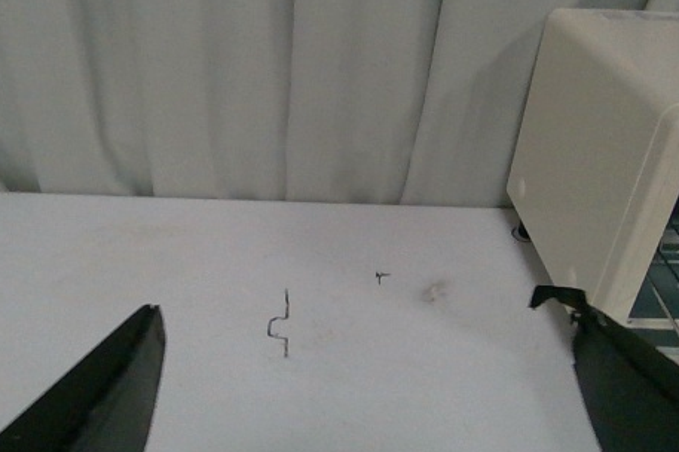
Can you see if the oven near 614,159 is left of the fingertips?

No

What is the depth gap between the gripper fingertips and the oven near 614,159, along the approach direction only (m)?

0.241m forward.

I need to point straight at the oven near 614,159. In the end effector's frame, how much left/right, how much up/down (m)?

0.182m right, 0.098m down.

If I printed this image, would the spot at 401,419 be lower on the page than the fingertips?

Yes.

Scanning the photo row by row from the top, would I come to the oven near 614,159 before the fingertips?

Yes.

